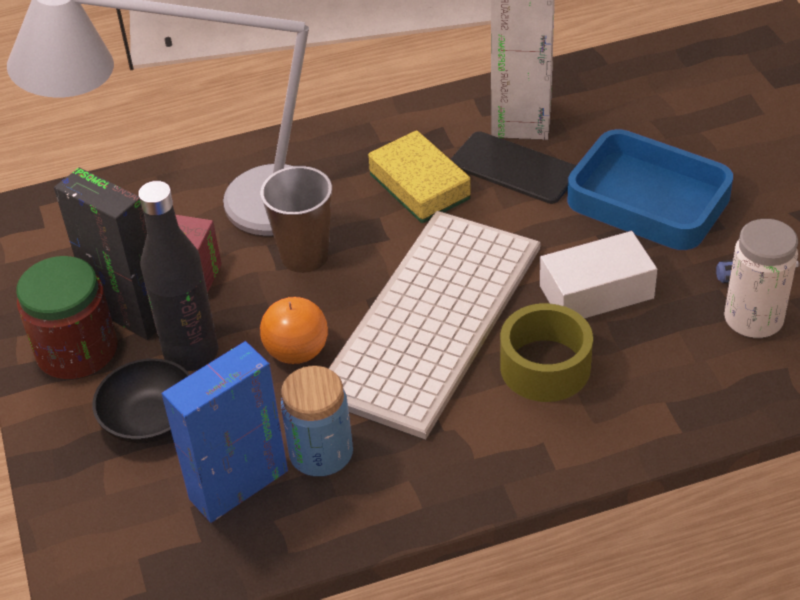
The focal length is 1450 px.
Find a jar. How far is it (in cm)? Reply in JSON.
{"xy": [66, 317], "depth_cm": 147.6}
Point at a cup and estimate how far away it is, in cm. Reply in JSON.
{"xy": [302, 228], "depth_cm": 157.6}
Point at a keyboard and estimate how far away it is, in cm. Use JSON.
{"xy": [431, 322], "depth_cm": 155.2}
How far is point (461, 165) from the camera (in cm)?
173.9
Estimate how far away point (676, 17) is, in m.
3.291
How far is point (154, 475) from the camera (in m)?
1.450
